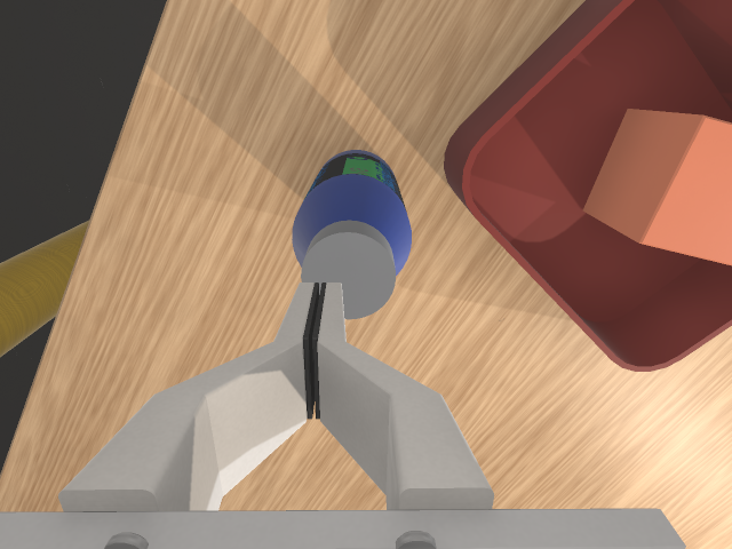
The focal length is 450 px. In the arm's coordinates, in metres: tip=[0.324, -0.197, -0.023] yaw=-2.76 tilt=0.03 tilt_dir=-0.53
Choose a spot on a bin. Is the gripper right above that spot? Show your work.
Bin: pixel (570, 156)
Going straight down, the gripper lands at: (327, 287)
Error right in the image ~ 0.123 m
Error up in the image ~ 0.025 m
Image right, in the arm's axes = (cos(yaw), sin(yaw)) = (cos(-2.76), sin(-2.76)) = (-0.928, -0.372)
Image up, in the arm's axes = (-sin(yaw), cos(yaw)) = (0.372, -0.928)
Move = error right * image right + error up * image up = 0.123 * (-0.928, -0.372) + 0.025 * (0.372, -0.928) = (-0.105, -0.069) m
New position = tip + move = (0.324, -0.197) + (-0.105, -0.069) = (0.219, -0.266) m
Length of the move = sqrt((-0.105)**2 + (-0.069)**2) = 0.126 m
Lined up (within 0.02 m)? 0.126 >= 0.02, so no
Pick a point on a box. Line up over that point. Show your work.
Box: pixel (669, 183)
Going straight down, the gripper lands at: (327, 287)
Error right in the image ~ 0.141 m
Error up in the image ~ 0.022 m
Image right, in the arm's axes = (cos(yaw), sin(yaw)) = (cos(-2.76), sin(-2.76)) = (-0.928, -0.372)
Image up, in the arm's axes = (-sin(yaw), cos(yaw)) = (0.372, -0.928)
Move = error right * image right + error up * image up = 0.141 * (-0.928, -0.372) + 0.022 * (0.372, -0.928) = (-0.123, -0.073) m
New position = tip + move = (0.324, -0.197) + (-0.123, -0.073) = (0.201, -0.270) m
Length of the move = sqrt((-0.123)**2 + (-0.073)**2) = 0.143 m
Lined up to begin with (within 0.02 m)? 0.143 >= 0.02, so no
